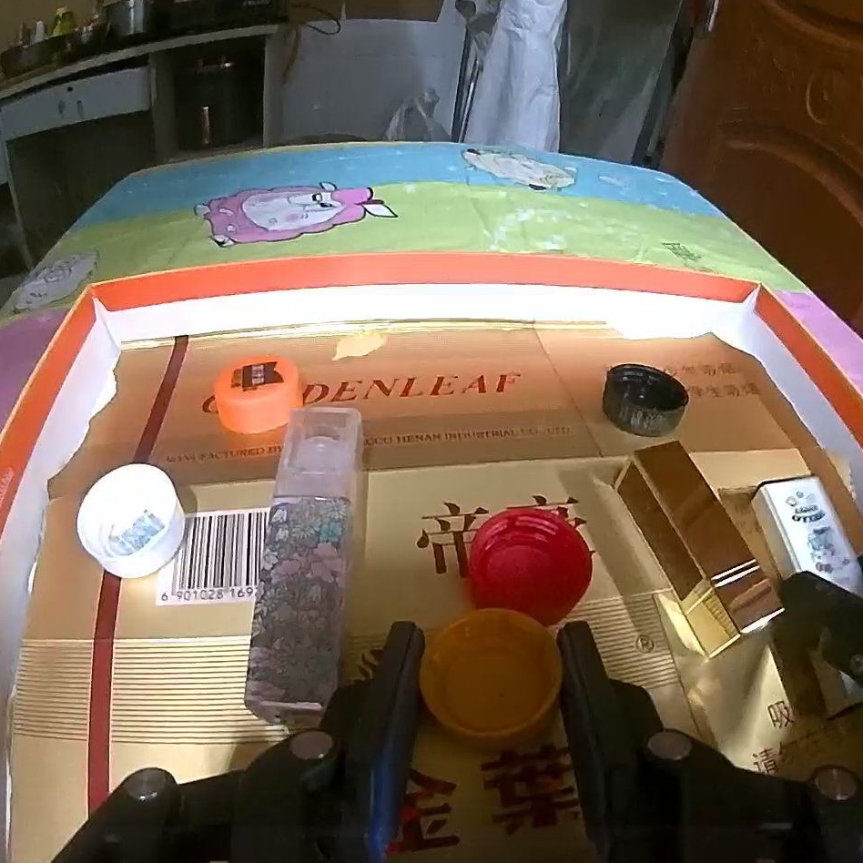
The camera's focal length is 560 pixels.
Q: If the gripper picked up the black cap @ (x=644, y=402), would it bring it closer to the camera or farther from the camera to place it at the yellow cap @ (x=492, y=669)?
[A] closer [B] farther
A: [A] closer
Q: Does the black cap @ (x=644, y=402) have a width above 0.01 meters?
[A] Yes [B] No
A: [A] Yes
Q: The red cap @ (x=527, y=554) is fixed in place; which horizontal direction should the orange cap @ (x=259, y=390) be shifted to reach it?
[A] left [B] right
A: [B] right
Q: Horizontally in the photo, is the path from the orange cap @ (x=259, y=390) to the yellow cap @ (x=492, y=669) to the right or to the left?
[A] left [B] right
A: [B] right
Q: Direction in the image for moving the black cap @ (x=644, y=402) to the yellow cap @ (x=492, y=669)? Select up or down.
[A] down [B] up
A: [A] down
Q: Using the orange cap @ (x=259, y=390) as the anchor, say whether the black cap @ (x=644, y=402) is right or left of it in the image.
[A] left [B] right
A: [B] right
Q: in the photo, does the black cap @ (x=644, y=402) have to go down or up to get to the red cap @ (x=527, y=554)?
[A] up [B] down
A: [B] down
